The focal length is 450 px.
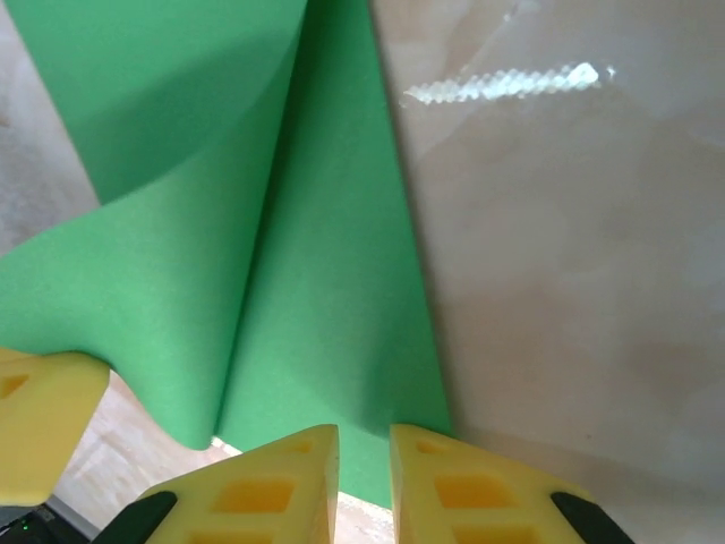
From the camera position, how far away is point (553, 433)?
0.078m

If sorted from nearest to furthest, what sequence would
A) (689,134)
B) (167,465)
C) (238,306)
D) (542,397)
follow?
(689,134) → (542,397) → (238,306) → (167,465)

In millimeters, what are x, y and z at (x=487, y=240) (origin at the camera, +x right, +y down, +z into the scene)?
(20, -6, 70)

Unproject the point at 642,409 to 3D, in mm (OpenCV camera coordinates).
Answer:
(43, 20, 68)

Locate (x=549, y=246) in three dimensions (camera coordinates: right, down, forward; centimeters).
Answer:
(2.7, -0.4, 6.5)

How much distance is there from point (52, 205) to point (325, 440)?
125mm

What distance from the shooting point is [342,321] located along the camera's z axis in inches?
3.56

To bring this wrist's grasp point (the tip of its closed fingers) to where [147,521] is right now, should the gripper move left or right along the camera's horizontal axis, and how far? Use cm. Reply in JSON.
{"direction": "left", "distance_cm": 2.8}

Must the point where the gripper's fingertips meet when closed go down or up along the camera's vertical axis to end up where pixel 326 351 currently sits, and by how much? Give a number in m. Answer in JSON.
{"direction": "up", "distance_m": 0.019}

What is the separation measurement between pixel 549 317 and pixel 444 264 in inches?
0.73

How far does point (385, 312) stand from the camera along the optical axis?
84 millimetres

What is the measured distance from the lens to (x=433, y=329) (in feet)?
0.270

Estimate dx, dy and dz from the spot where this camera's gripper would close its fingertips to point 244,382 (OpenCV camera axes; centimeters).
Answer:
(-3.2, -0.7, 2.5)

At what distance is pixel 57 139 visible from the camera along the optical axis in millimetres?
125

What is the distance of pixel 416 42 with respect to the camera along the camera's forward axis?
0.063 m

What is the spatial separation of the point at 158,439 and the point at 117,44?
0.486 feet

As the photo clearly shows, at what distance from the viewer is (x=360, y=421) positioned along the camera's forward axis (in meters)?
0.100

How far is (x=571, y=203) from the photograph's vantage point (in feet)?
0.200

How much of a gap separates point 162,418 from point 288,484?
0.065 m

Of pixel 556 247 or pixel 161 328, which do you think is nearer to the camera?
pixel 556 247

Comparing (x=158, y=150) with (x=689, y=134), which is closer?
(x=689, y=134)

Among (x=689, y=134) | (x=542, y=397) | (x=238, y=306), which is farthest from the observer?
(x=238, y=306)

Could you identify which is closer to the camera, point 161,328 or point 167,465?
point 161,328

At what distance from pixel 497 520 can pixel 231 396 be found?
0.285ft

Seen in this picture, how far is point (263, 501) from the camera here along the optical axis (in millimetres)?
72

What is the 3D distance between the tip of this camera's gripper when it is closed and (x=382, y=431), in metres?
0.006
